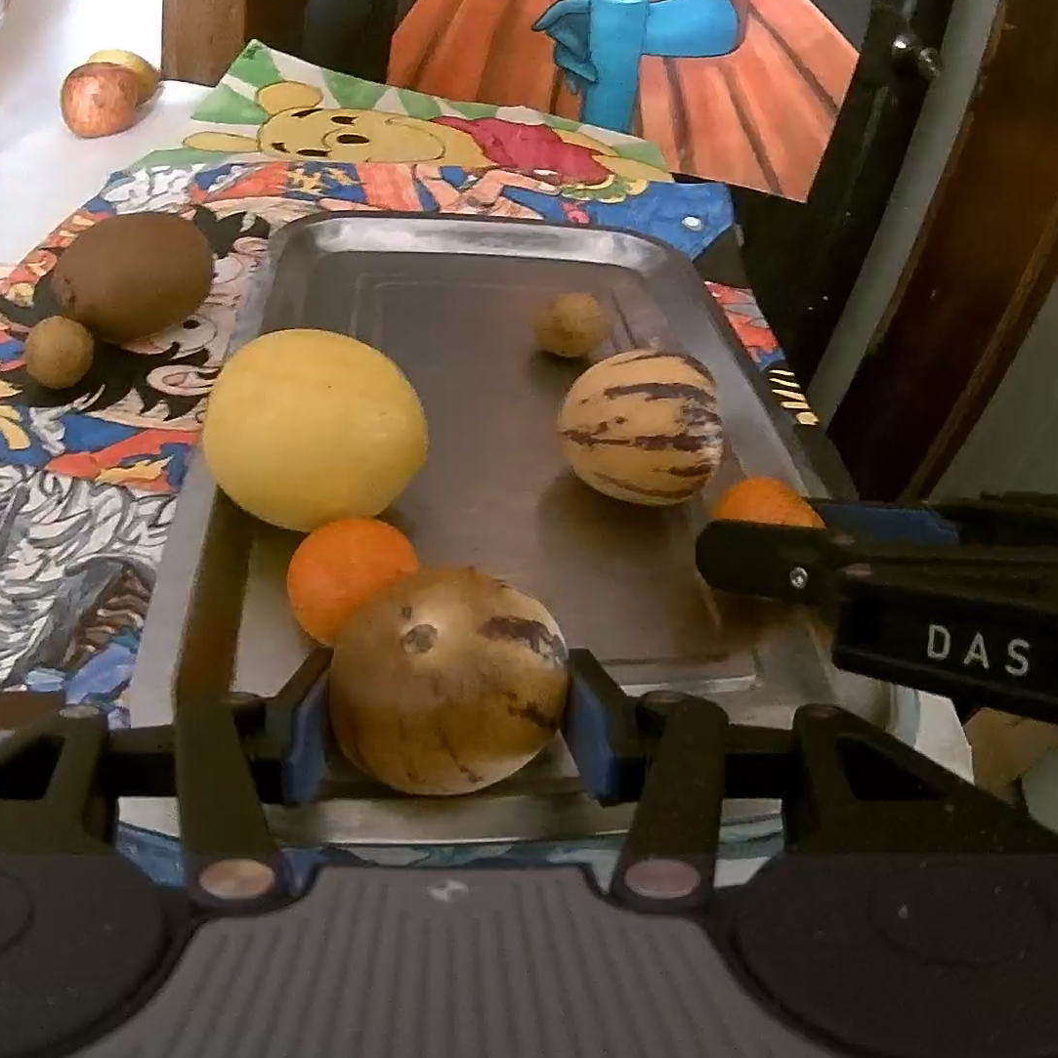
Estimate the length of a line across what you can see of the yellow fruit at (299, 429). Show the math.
Actual span ≈ 5.9 cm
Opposite edges: (203, 452), (419, 401)
Span in the image = sqrt((419 - 203)^2 + (452 - 401)^2) = 222 px
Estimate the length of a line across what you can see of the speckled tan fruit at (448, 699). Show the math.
Actual span ≈ 4.4 cm
Opposite edges: (448, 569), (448, 794)
Span in the image = 794 - 569 = 225 px
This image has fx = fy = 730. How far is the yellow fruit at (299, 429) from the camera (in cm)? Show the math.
Depth = focal length * actual span / span in the image = 730 * 5.9 / 222 = 19.4 cm
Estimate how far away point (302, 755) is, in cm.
10.6
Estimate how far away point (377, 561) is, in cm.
17.0
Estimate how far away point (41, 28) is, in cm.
41.5
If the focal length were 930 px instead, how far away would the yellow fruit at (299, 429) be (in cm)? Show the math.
Depth = focal length * actual span / span in the image = 930 * 5.9 / 222 = 24.7 cm
